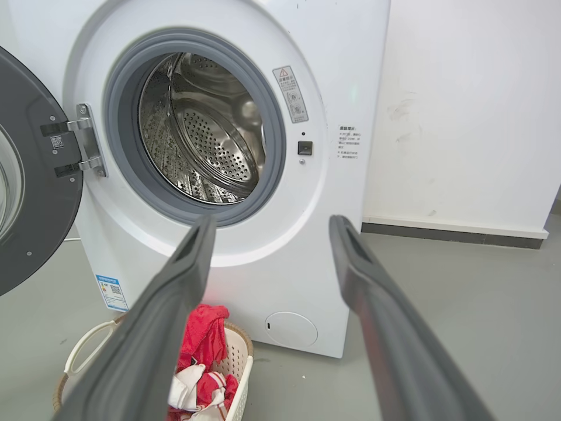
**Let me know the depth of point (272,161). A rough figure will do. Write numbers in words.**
forty-seven centimetres

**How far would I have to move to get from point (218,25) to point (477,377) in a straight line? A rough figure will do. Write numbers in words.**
eighty-two centimetres

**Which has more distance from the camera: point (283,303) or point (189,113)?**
point (189,113)

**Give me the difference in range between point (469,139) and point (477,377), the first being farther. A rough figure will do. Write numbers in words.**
thirty-one centimetres

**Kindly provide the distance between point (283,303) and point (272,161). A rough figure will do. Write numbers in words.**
twenty-nine centimetres

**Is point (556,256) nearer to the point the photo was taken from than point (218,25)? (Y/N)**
N

